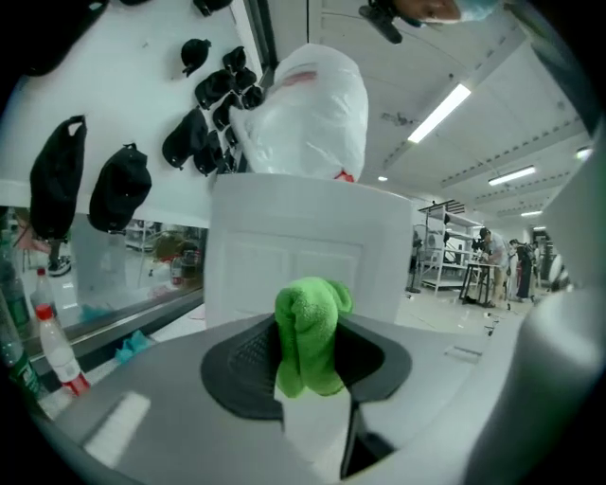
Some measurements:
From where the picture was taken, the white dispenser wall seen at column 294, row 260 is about 0.16 m away.
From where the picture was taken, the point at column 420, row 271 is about 2.95 m away.
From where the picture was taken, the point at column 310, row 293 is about 0.09 m away.
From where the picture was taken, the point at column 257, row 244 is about 0.16 m away.
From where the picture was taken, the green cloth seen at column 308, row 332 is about 0.08 m away.
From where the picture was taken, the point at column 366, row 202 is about 0.16 m away.
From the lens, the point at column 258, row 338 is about 0.07 m away.
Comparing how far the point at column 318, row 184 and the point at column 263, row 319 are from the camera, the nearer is the point at column 263, row 319.
